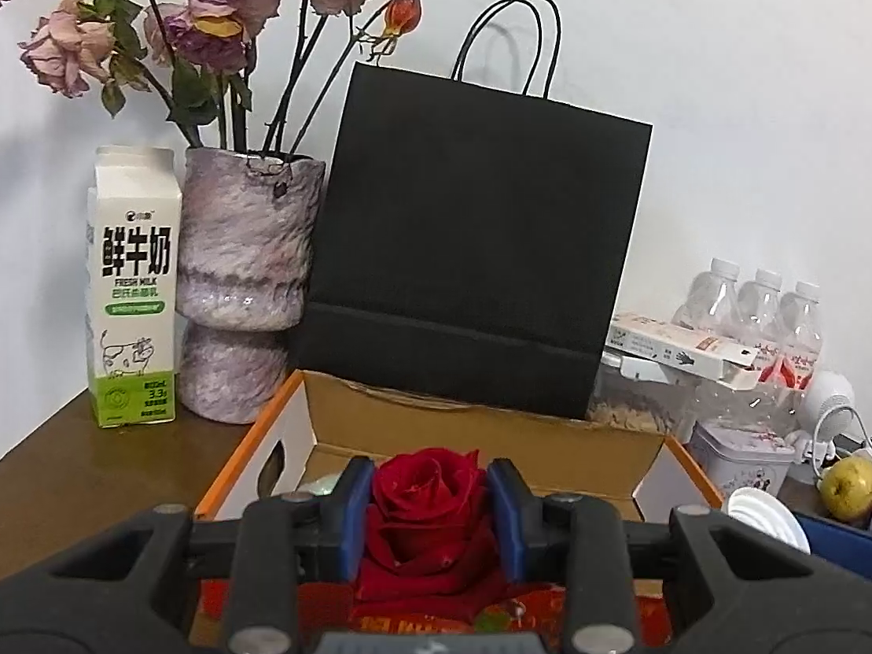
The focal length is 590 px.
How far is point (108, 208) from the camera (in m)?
0.403
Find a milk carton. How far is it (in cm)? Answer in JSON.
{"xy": [132, 201], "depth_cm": 41.5}
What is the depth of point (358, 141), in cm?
45.8
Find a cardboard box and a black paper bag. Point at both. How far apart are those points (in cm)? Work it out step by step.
Cardboard box: at (320, 422), depth ~ 49.4 cm
Black paper bag: at (473, 227), depth ~ 47.5 cm
Gap in the image plane ~ 20.8 cm
Depth gap = 49.4 - 47.5 = 1.9 cm
Distance = sqrt(gap in the image plane**2 + depth gap**2) = sqrt(20.8**2 + 1.9**2) = 20.9 cm
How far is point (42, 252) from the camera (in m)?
0.579
